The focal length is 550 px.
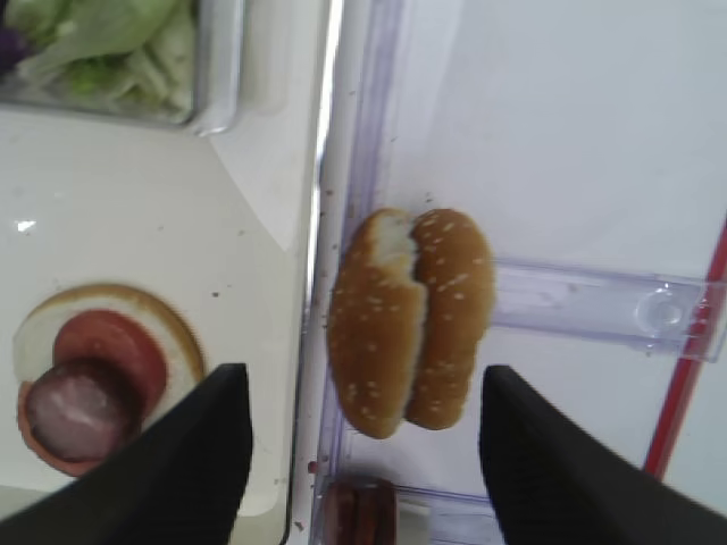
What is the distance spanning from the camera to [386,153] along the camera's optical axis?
24.6 cm

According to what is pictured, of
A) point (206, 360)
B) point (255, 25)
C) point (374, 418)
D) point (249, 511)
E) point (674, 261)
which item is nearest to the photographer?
point (374, 418)

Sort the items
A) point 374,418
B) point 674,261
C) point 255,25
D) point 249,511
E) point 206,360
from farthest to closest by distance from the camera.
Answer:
1. point 249,511
2. point 206,360
3. point 674,261
4. point 255,25
5. point 374,418

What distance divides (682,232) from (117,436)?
269 mm

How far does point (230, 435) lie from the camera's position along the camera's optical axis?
0.10 meters

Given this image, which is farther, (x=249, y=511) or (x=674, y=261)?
(x=249, y=511)

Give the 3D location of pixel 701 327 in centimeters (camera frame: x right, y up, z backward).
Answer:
(15.7, -3.4, -26.2)

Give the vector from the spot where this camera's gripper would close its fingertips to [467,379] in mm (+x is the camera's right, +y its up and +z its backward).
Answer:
(35, -10, -74)

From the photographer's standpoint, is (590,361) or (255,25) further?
(590,361)

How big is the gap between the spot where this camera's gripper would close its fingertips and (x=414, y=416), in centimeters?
8.9

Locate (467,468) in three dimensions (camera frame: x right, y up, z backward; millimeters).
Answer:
(54, -113, -295)

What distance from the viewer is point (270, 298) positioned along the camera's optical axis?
0.27 metres

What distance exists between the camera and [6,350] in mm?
289

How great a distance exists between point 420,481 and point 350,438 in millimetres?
45

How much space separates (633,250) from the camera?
252 millimetres

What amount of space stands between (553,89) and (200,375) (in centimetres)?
21.2

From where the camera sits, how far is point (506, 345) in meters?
0.27

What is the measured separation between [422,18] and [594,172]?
9.9 cm

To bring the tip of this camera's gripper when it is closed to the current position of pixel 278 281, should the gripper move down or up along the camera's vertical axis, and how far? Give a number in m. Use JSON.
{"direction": "up", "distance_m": 0.021}

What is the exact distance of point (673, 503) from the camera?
0.07 metres

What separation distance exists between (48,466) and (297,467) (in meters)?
0.14

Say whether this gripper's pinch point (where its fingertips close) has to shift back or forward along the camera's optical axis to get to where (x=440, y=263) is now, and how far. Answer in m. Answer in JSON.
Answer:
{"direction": "forward", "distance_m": 0.072}

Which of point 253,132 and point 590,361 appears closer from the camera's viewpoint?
point 253,132

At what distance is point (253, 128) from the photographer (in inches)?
9.66

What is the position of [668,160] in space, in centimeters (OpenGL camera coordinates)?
(12.9, 4.0, -23.9)

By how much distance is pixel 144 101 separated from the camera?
0.735ft

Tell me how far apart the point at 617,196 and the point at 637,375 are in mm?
91
